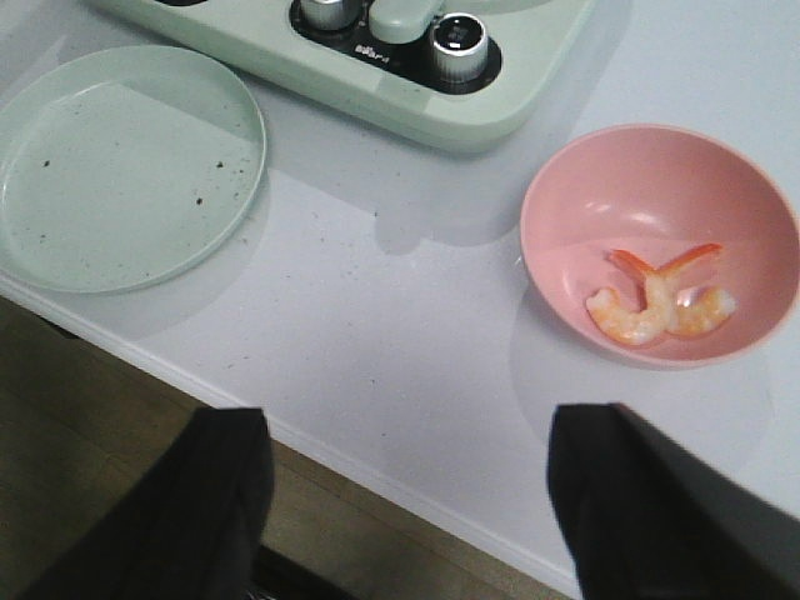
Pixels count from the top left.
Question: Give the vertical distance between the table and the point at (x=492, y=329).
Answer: 0.0 inches

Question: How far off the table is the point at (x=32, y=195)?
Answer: 0.0 inches

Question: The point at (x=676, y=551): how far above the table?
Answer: 9.7 inches

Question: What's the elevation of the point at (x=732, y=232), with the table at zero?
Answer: 1.3 inches

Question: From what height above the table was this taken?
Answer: 13.0 inches

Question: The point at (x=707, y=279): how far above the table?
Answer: 0.7 inches

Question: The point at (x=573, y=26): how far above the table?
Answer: 2.3 inches

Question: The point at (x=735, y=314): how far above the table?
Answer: 1.1 inches

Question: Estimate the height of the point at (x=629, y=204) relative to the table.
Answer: 0.8 inches

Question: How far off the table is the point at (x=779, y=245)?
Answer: 2.0 inches

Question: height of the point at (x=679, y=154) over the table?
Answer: 2.0 inches

